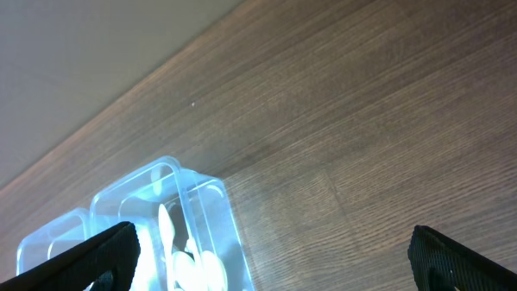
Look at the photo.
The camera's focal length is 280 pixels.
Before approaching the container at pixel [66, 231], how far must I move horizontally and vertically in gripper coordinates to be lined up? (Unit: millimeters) 268 millimeters left / 190 millimeters down.
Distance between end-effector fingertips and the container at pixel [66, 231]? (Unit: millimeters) Around 384 millimeters.
